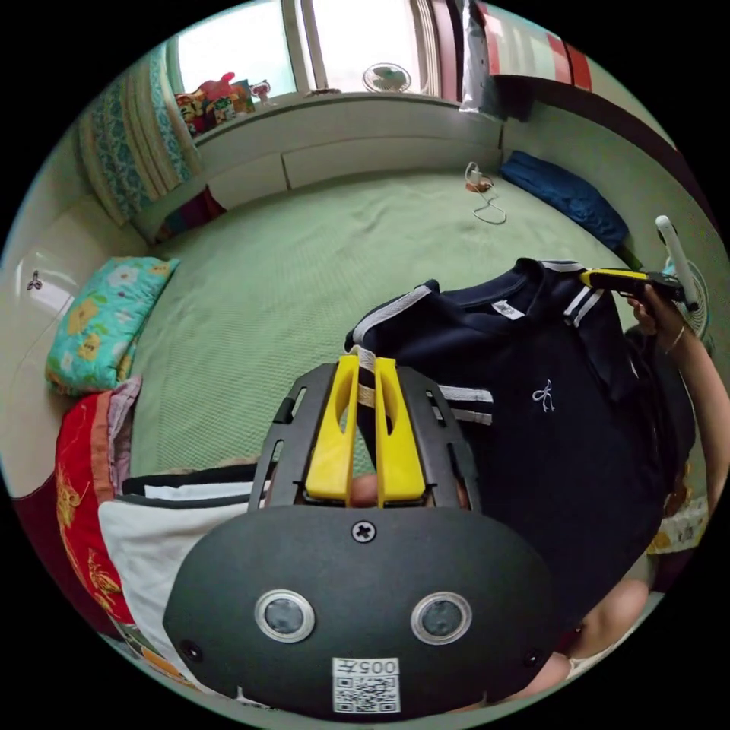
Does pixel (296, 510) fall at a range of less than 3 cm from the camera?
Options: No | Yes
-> No
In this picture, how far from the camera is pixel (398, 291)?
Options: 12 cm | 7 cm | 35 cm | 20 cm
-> 35 cm
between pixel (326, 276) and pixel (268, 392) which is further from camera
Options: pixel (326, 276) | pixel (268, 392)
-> pixel (326, 276)
